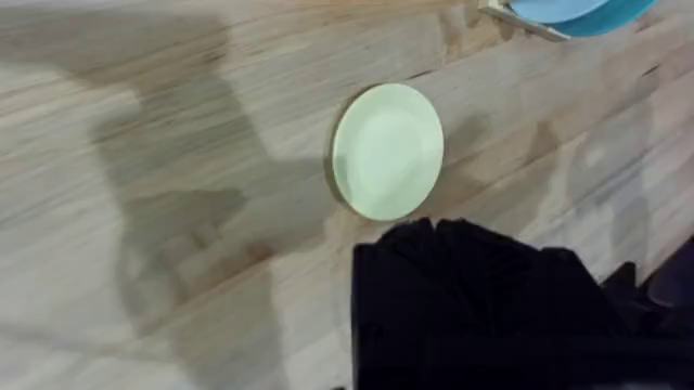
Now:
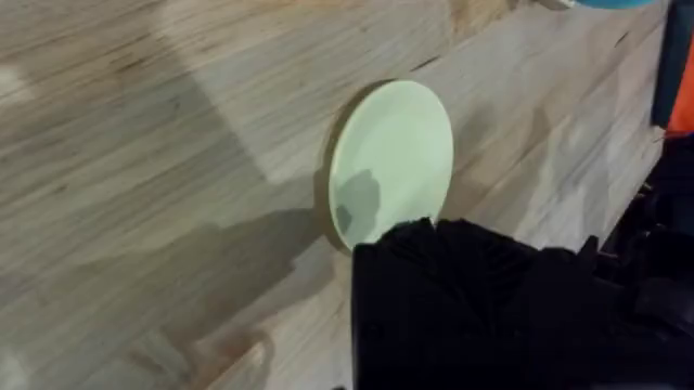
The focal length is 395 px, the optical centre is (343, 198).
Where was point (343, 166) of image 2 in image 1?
[343, 142]
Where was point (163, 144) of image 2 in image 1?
[225, 106]
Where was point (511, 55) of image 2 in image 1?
[508, 75]
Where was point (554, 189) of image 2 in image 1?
[569, 201]
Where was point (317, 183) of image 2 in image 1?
[325, 149]
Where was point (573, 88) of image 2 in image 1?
[586, 110]
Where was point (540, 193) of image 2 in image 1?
[551, 202]
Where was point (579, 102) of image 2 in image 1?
[596, 124]
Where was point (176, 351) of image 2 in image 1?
[219, 241]
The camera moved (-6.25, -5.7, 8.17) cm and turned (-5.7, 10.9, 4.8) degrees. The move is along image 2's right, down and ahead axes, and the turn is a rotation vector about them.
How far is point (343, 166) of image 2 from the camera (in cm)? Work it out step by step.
Same point in image 1: (343, 142)
Lens distortion: small
Without the rotation = (343, 142) rotated by (5.7, -10.9, -4.8) degrees = (260, 103)
Disparity in x = 260 - 343 = -83 px
Pixels from centre = 260 - 343 = -83 px
Depth = (focal length * move right - pixels from centre * move ahead) / disparity = (395 * (-6.25) - (-83) * 8.17) / (-83) = (-2468.75 - (-678.11)) / (-83) = -1790.64 / (-83) = 21.6 cm
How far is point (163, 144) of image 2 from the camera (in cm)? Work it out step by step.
Same point in image 1: (225, 106)
Lens distortion: small
Without the rotation = (225, 106) rotated by (5.7, -10.9, -4.8) degrees = (122, 69)
Disparity in y = 69 - 144 = -75 px
Pixels from centre = 69 - 198 = -129 px
Depth = (focal length * move down - pixels from centre * move ahead) / disparity = (395 * (-5.7) - (-129) * 8.17) / (-75) = (-2251.5 - (-1053.93)) / (-75) = -1197.57 / (-75) = 16.0 cm
